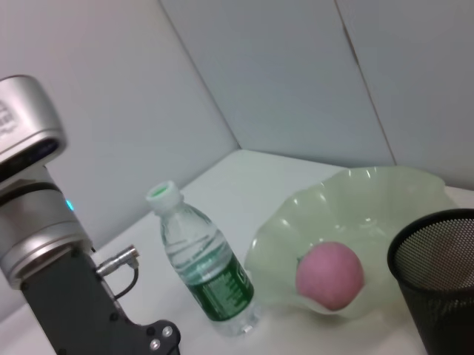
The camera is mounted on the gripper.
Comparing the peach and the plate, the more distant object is the plate.
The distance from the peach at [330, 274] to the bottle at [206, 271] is 119 mm.
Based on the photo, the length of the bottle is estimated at 182 mm.
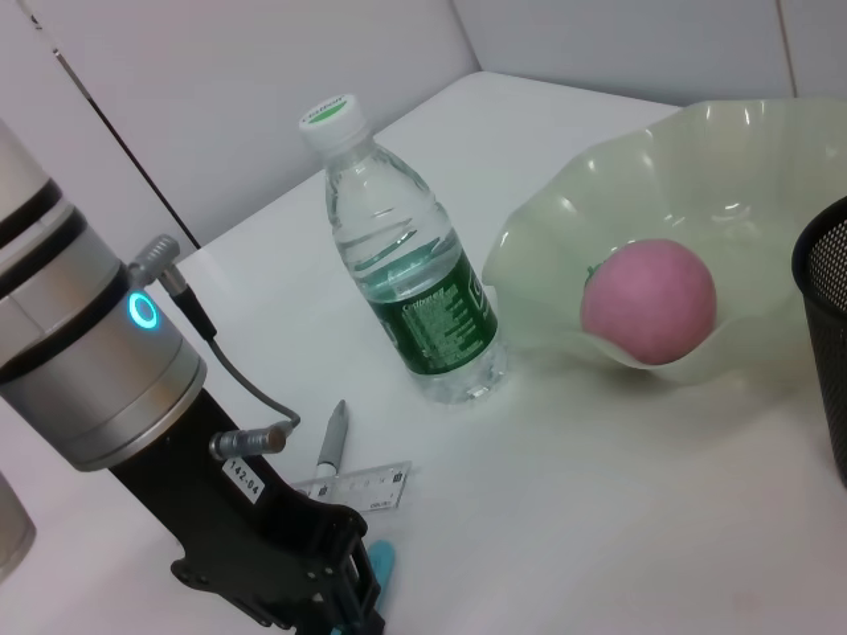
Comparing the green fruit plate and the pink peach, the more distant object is the green fruit plate.
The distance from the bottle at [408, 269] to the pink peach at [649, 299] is 118 mm.
